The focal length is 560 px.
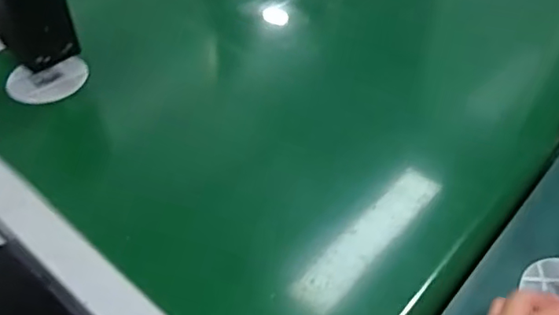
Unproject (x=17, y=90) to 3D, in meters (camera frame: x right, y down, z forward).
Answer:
(-0.324, -0.085, 0.742)

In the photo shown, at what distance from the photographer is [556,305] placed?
45.9cm

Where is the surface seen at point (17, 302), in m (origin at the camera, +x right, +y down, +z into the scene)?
(-0.281, 0.156, 0.657)

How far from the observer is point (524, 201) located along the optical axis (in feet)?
2.077

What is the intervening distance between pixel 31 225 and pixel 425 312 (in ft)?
1.305

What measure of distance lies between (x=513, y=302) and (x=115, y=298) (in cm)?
35.3

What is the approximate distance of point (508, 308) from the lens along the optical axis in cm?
47.2

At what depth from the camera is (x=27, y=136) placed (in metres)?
0.958

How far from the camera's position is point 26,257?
607 mm

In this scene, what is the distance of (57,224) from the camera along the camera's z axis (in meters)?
0.583

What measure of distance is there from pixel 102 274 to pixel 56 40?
304mm

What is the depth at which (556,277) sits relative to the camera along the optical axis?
0.544 m

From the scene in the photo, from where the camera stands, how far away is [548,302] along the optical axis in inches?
18.17

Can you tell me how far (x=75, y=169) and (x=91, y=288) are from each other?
0.560 metres

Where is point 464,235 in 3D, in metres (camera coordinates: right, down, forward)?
(0.200, 0.083, 0.589)

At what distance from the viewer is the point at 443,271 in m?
0.561
